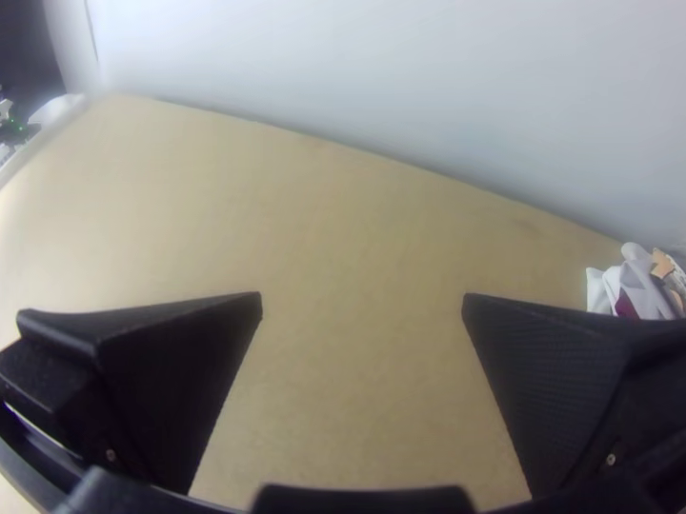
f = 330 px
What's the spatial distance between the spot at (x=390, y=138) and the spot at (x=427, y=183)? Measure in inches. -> ~6.5 in
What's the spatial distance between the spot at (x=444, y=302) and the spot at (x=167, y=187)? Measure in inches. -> ~14.3 in
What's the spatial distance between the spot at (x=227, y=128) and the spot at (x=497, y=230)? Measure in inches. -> ~16.3 in
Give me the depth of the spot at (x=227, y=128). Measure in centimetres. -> ~45.9 cm
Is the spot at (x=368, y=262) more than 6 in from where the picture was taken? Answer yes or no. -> yes
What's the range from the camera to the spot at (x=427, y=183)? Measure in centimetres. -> ~39.4 cm
